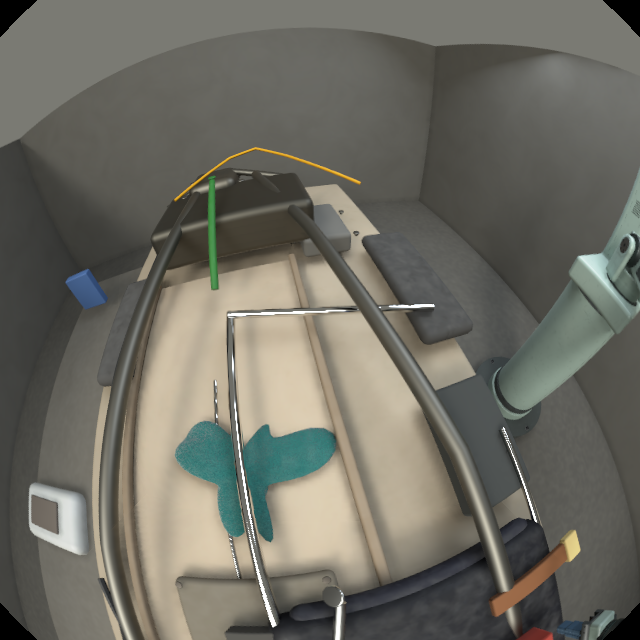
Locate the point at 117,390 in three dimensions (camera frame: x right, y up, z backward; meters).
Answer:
(-0.497, -0.173, -0.478)

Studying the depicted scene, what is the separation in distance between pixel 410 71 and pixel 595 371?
2.846m

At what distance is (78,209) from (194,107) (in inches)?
62.67

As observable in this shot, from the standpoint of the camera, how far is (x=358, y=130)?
1940 millimetres

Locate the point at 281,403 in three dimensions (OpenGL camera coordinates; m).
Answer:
(-0.109, -0.235, -0.694)

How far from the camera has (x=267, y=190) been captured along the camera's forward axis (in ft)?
3.338

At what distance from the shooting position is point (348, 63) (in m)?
1.410

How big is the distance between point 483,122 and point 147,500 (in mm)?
2863

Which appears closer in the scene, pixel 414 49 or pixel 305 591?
pixel 305 591

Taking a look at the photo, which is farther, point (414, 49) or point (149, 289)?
point (414, 49)

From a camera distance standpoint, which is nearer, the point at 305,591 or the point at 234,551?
the point at 305,591

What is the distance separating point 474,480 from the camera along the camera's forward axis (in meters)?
0.383

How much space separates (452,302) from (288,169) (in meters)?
2.019

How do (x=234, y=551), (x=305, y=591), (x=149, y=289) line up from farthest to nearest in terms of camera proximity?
1. (x=149, y=289)
2. (x=234, y=551)
3. (x=305, y=591)

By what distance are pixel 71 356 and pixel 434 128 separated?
3.750 meters

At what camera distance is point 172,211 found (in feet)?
3.207

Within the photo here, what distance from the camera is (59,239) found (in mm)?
1703

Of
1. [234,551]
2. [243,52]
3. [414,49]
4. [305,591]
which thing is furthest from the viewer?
[414,49]

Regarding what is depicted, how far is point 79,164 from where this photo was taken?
133.5cm

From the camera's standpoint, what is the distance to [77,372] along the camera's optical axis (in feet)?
3.804

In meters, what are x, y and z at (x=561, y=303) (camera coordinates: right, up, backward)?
(0.870, 0.059, -0.636)

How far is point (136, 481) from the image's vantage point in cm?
51.1

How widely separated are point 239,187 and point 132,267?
1.744 m
